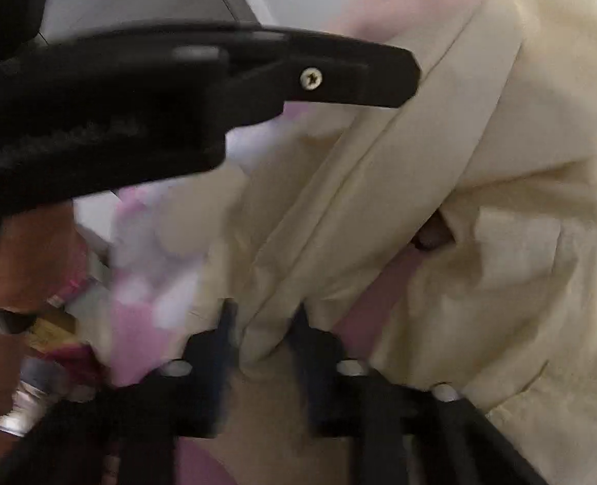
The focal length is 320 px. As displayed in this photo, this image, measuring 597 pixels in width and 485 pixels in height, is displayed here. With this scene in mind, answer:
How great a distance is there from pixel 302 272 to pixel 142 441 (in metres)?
0.076

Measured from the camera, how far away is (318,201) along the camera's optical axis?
111 mm

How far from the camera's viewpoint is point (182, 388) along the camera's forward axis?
7.6cm

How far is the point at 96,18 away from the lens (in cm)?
69.5

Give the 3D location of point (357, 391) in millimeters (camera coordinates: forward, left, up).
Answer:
(78, -17, -40)

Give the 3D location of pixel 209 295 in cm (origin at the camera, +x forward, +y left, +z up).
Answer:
(13.1, 3.8, -2.3)

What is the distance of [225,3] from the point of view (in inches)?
33.32

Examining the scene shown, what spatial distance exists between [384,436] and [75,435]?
77mm

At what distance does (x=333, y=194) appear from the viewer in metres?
0.111

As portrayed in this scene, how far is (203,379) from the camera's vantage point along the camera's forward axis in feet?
0.265

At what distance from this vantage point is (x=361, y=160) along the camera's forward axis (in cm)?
10.8

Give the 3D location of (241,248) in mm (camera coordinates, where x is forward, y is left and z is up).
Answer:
(136, 25, -2)

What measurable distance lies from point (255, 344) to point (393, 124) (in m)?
0.097

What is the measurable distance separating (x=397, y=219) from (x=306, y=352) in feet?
0.206

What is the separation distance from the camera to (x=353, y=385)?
3.17 inches

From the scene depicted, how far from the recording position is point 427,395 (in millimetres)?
78
